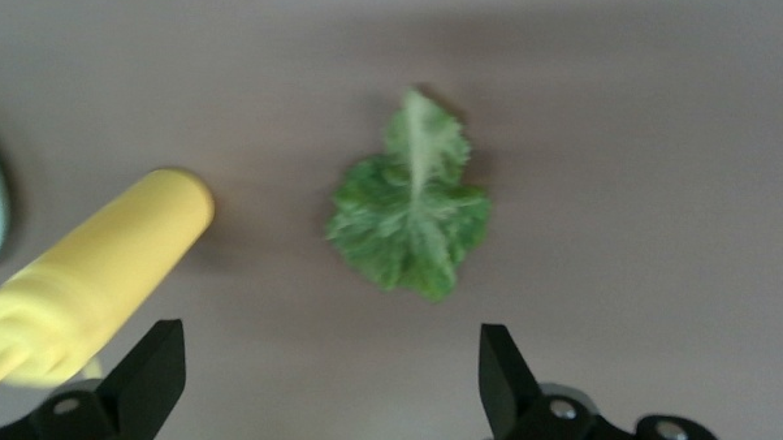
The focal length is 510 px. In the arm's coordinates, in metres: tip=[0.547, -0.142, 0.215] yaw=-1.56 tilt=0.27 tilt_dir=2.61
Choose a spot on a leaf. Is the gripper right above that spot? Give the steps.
Leaf: pixel (410, 207)
Spot straight below the gripper: (393, 135)
Gap right in the picture ≈ 0.013 m
Gap up in the picture ≈ -0.053 m
Picture right, in the arm's axes = (cos(yaw), sin(yaw)) = (cos(-1.56), sin(-1.56)) = (0.011, -1.000)
Picture up, in the arm's axes = (-sin(yaw), cos(yaw)) = (1.000, 0.011)
Move = gap right × picture right + gap up × picture up = 0.013 × (0.011, -1.000) + (-0.053) × (1.000, 0.011) = (-0.053, -0.014) m
Goal = tip + move = (0.547, -0.142) + (-0.053, -0.014) = (0.494, -0.156) m
Length of the move = √((-0.053)² + (-0.014)²) = 0.055 m
Lined up (within 0.02 m)? 0.055 ≥ 0.02, so no
